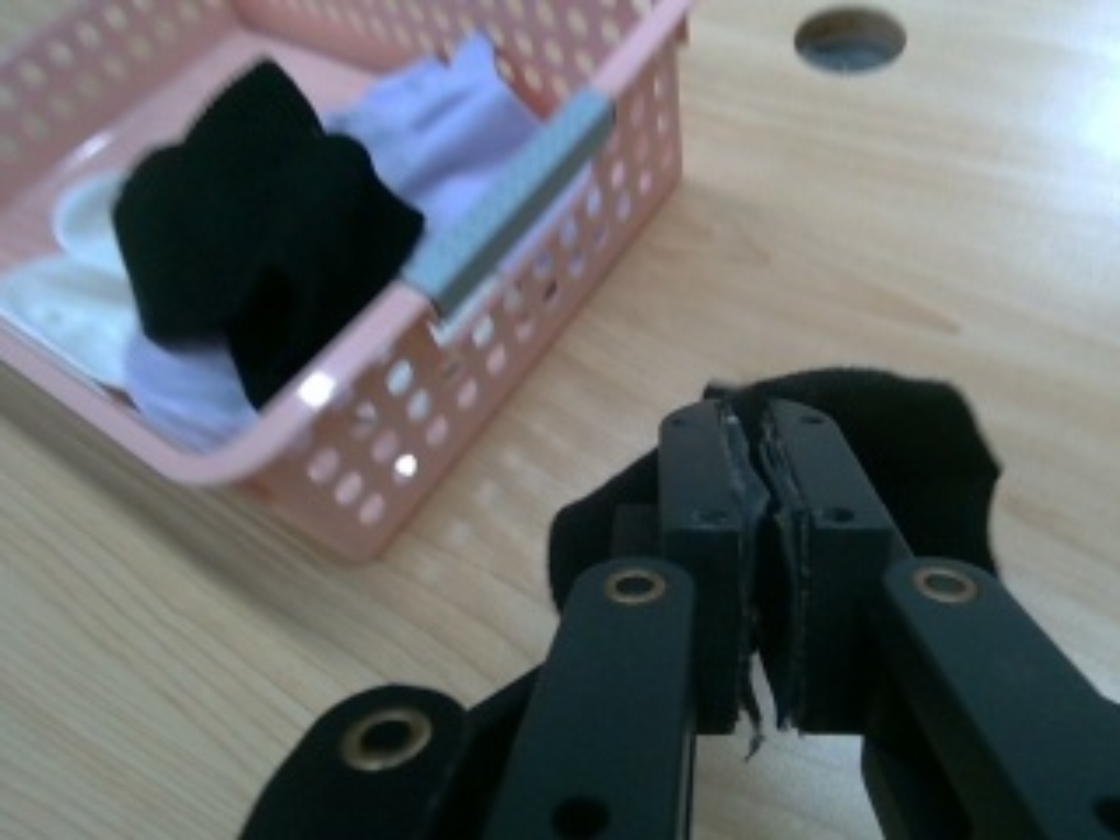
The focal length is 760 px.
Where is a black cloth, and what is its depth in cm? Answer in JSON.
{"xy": [264, 232], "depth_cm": 24.4}
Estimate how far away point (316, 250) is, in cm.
24.0
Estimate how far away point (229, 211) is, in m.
0.256
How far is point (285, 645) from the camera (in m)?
0.230
